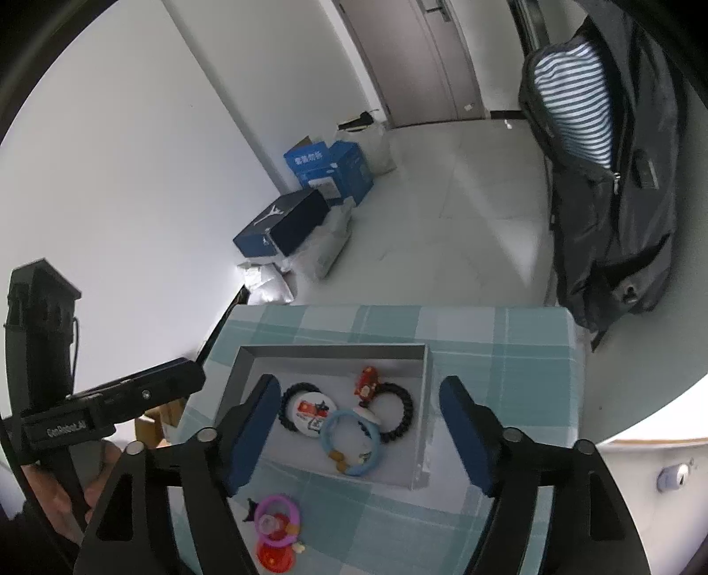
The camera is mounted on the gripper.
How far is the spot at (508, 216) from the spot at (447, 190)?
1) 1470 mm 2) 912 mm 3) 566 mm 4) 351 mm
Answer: 4
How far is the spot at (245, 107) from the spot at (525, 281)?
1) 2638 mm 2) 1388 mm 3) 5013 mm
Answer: 2
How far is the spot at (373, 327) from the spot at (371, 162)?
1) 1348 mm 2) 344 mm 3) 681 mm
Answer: 1
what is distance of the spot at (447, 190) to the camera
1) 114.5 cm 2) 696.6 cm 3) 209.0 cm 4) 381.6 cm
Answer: 1
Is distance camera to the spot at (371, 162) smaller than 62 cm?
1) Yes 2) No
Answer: 2
